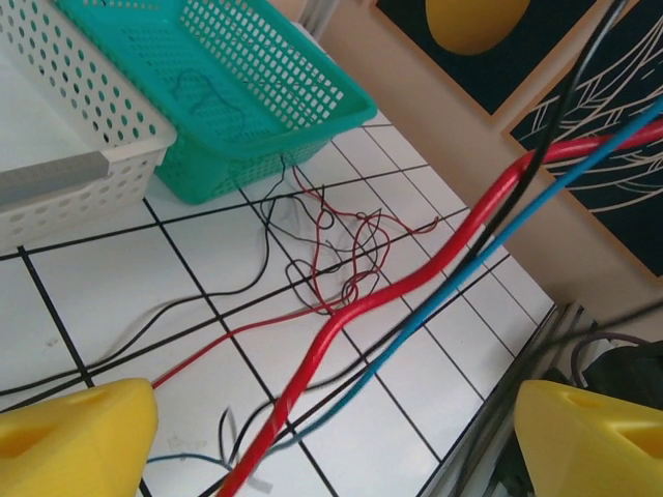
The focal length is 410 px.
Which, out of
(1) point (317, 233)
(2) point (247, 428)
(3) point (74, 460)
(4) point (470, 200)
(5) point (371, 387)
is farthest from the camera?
(4) point (470, 200)

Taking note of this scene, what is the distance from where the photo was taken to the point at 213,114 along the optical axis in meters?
0.48

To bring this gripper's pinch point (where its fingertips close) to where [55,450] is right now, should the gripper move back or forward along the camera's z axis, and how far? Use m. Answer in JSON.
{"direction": "back", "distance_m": 0.031}

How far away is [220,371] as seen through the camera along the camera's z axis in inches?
11.74

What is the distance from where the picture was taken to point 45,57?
0.35 m

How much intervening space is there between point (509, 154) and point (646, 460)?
2.278 feet

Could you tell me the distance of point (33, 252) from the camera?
283mm

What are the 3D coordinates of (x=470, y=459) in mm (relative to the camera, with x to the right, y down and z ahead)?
(125, 185, 361)

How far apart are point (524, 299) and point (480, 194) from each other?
0.723 ft

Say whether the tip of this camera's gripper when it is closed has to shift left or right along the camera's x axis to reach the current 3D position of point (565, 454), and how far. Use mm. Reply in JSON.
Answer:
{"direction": "right", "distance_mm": 41}

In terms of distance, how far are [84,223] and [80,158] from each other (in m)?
0.08

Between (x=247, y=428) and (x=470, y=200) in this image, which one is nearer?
(x=247, y=428)

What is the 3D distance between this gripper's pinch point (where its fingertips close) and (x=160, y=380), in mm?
218

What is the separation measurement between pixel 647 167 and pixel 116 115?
667mm

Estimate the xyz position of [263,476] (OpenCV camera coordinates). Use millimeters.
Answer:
(-44, 149, 269)

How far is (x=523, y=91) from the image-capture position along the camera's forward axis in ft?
2.11

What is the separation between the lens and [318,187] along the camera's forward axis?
499 mm

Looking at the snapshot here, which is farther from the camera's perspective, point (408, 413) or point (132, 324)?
point (408, 413)

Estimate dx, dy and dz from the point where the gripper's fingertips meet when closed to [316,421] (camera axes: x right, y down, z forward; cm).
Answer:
(-1.1, 9.5, 21.4)

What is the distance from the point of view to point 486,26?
65.2 cm

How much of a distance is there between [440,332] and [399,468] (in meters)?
0.17

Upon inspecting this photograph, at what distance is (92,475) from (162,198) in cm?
33.1

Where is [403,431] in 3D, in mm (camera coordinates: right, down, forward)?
(63, 153, 346)

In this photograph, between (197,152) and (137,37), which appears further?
(137,37)

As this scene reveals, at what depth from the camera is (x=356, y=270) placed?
42.2 cm

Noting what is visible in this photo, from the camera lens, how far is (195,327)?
12.18 inches

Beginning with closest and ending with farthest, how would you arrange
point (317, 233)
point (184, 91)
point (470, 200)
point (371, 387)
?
1. point (371, 387)
2. point (317, 233)
3. point (184, 91)
4. point (470, 200)
